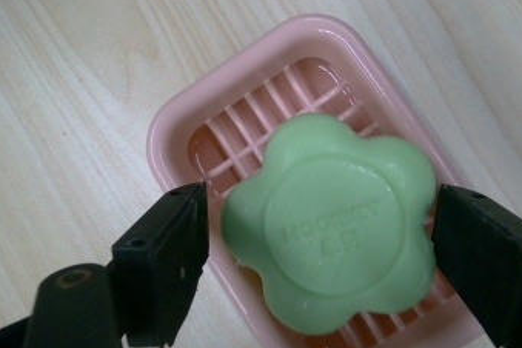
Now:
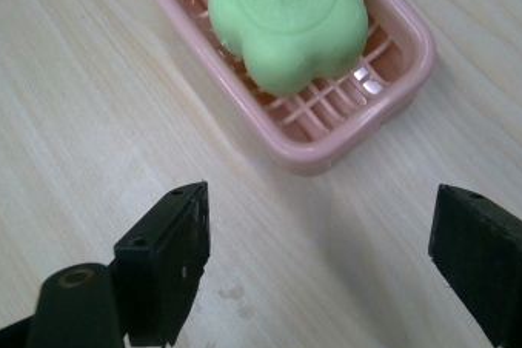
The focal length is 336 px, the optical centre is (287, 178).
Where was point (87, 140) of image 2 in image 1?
hidden
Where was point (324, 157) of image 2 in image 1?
out of view
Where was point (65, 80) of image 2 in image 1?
[43, 214]
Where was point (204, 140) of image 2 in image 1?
[207, 310]
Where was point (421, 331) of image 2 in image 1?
out of view
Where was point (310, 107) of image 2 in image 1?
hidden
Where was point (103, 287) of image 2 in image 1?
on the gripper
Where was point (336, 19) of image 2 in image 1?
[395, 282]
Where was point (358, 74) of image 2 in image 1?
hidden
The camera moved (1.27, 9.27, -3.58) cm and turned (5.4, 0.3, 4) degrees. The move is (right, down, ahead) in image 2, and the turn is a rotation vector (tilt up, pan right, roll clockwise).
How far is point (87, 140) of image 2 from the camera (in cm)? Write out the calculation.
In image 1: hidden, so can't triangulate
Depth ≈ 18.0 cm
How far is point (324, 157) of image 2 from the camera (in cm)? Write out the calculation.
In image 1: out of view, so can't triangulate
Depth ≈ 13.8 cm
